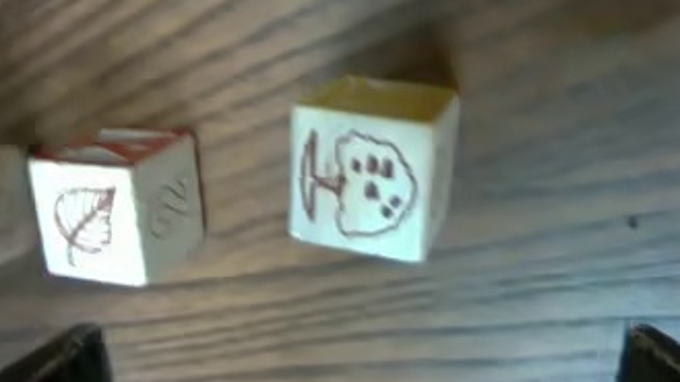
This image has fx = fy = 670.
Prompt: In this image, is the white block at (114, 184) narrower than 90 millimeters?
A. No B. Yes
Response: B

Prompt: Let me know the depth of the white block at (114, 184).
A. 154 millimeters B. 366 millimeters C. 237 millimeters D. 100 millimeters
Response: A

